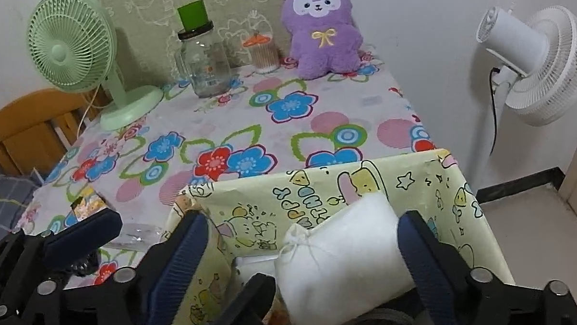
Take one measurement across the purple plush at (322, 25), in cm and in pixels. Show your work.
Physical size ≈ 11.8 cm
Endpoints: (291, 34), (352, 18)
Size in pixels = sqrt((352 - 291)^2 + (34 - 18)^2) = 63 px
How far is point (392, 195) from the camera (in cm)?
19.8
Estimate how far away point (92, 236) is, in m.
0.126
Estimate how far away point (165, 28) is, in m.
0.612
